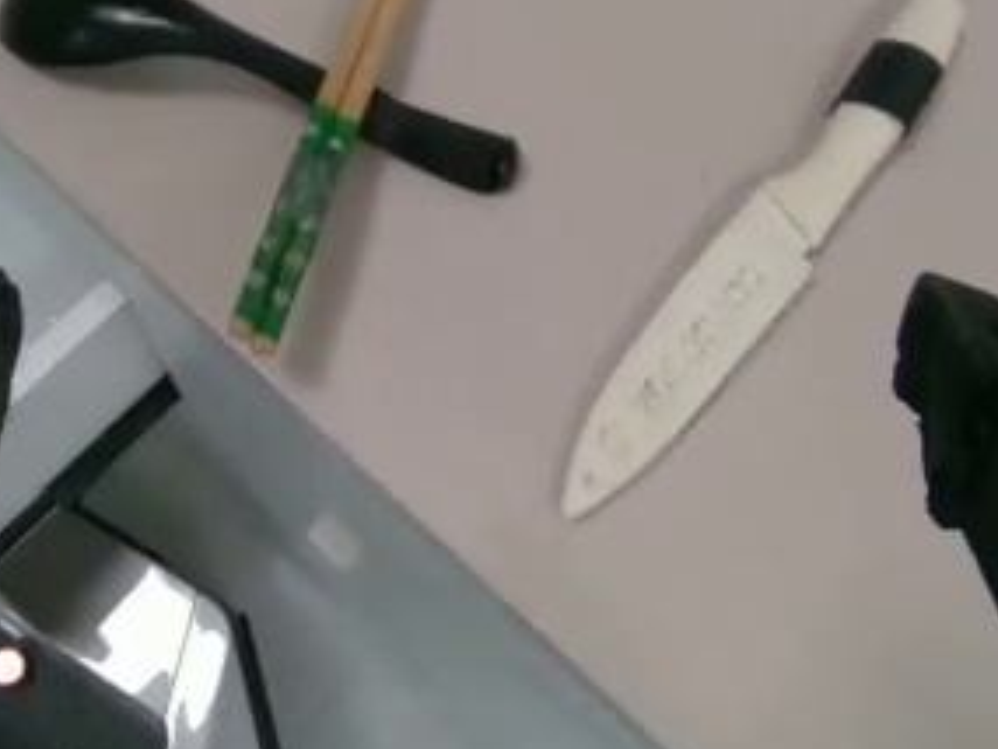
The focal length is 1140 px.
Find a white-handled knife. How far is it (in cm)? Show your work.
Position in the image: (747, 278)
Edge pixels: (728, 226), (801, 286)
Size in pixels = √((801 - 728)² + (286 - 226)²) = 94 px
True size ≈ 2.6 cm
Distance from the camera = focal length · true size / size in pixels = 1140 · 2.6 / 94 = 31.5 cm
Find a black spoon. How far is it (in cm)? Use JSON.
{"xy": [92, 15], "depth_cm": 32.7}
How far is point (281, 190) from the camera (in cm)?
30.7
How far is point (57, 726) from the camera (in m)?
0.825
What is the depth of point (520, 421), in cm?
31.2
